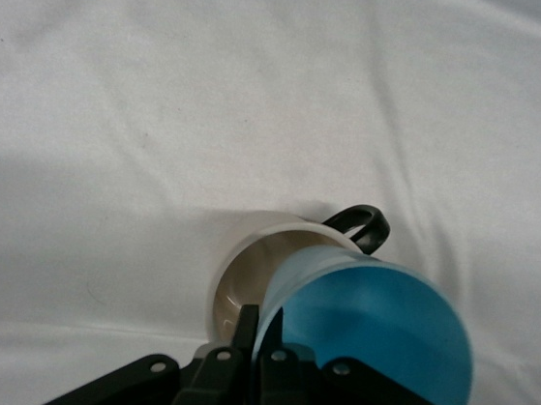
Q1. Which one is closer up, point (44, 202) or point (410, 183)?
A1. point (44, 202)

